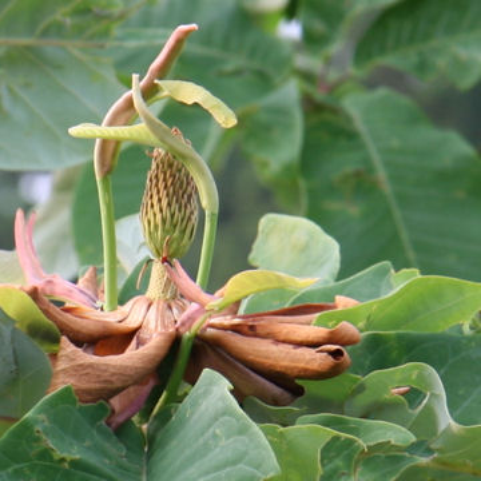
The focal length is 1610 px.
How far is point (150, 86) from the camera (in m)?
0.670
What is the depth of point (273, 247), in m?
0.809
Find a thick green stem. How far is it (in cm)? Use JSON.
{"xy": [108, 242], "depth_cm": 69.1}
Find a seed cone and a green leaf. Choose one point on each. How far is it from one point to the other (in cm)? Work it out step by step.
Seed cone: pixel (169, 206), depth ≈ 69.0 cm
Green leaf: pixel (362, 429), depth ≈ 62.4 cm
Offset in the image plane ≈ 11.5 cm
Depth offset = 69.0 - 62.4 = 6.6 cm
Distance = √(offset in the image plane² + depth offset²) = √(11.5² + 6.6²) = 13.3 cm
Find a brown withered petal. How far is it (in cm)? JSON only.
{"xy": [289, 330], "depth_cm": 65.9}
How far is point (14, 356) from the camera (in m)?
0.662
